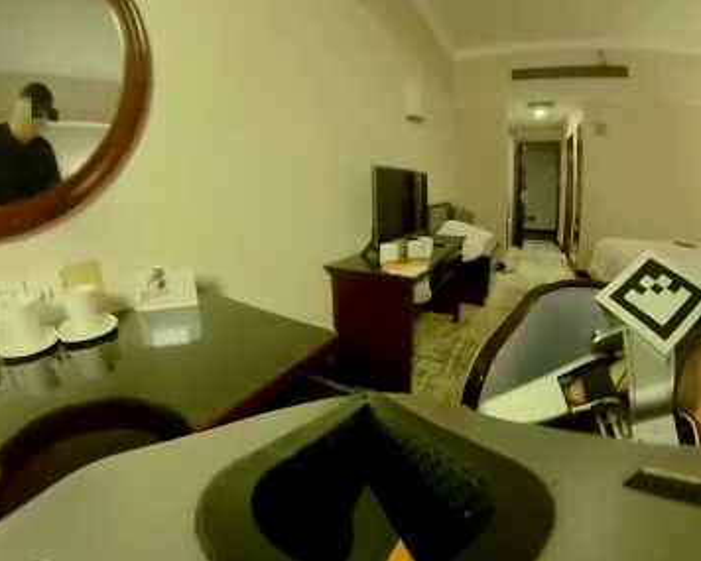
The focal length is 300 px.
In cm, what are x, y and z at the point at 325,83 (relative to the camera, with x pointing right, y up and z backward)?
(-12.8, 95.6, -126.7)

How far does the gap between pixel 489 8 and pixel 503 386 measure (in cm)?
324.5

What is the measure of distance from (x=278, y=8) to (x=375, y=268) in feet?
4.057

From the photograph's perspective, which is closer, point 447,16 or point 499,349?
point 499,349

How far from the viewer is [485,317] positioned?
2321 mm

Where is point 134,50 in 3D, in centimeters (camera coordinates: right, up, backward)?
(-61.5, 62.2, -58.5)

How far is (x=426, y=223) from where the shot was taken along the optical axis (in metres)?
2.045

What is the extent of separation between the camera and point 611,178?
2.617 meters

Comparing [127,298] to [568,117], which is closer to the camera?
[127,298]

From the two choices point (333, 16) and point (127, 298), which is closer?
point (127, 298)

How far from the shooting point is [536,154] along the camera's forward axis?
4229mm

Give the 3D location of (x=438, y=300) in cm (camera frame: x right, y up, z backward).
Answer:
(73.2, -17.3, -244.7)

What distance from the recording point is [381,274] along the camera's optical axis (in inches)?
50.67

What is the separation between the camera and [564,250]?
413.2cm

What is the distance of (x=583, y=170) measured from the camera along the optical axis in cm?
278.2

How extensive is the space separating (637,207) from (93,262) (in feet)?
14.458

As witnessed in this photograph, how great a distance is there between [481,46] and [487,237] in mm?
2409

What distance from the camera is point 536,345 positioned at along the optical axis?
915mm

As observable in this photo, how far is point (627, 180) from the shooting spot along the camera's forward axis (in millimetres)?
2503

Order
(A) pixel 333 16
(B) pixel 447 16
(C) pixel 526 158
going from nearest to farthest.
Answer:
(A) pixel 333 16 < (B) pixel 447 16 < (C) pixel 526 158

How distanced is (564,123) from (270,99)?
4676 mm

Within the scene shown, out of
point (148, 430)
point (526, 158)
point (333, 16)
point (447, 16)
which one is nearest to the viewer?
point (148, 430)

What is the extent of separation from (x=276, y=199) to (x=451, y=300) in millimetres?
1757
